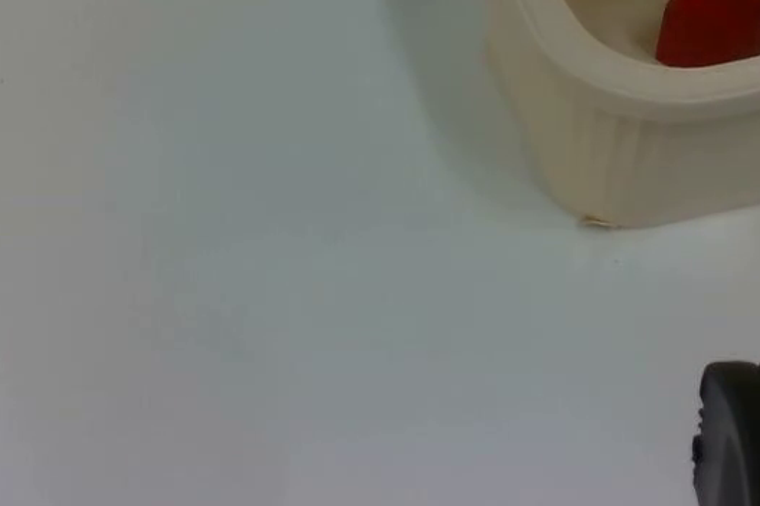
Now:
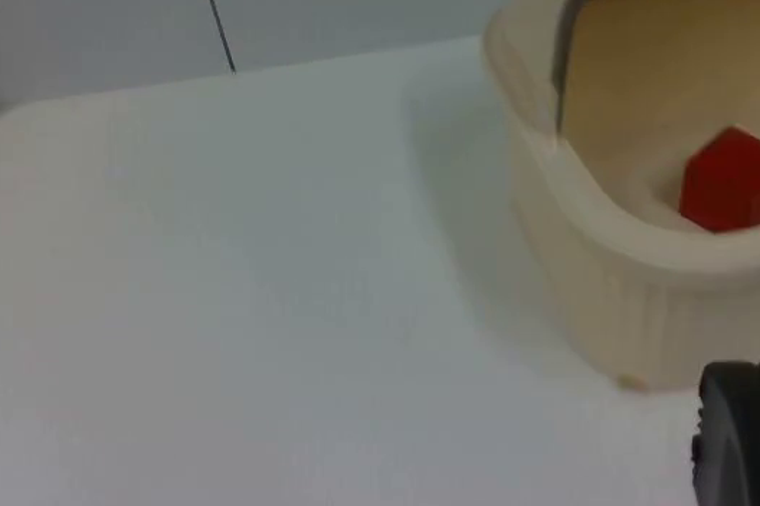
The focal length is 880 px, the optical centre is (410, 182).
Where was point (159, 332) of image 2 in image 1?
[119, 172]
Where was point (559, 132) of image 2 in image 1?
out of view
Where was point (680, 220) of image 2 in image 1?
[657, 61]
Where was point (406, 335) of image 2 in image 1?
[375, 177]
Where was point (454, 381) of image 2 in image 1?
[422, 222]
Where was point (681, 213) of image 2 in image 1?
[658, 55]
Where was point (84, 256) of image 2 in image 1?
[37, 95]
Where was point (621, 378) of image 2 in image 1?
[590, 219]
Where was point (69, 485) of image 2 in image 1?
[32, 320]
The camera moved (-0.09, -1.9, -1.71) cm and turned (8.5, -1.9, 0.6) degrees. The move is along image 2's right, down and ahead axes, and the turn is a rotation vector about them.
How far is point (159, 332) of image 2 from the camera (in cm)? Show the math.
In image 1: (119, 172)
Lens distortion: small
With the camera's turn undone = (119, 172) rotated by (-8.5, 1.9, -0.6) degrees = (149, 306)
Shift in y = 306 − 332 = -26 px
Pixels from centre = 306 − 182 = 124 px
Depth = (focal length × move down − pixels from centre × move ahead) ÷ shift = (880 × (-1.9) − 124 × (-1.71)) ÷ (-26) = (-1672 − (-212.04)) ÷ (-26) = -1459.96 ÷ (-26) = 56.2 cm
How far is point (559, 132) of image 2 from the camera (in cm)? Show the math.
In image 1: out of view, so can't triangulate
Depth by eye ≈ 47.9 cm
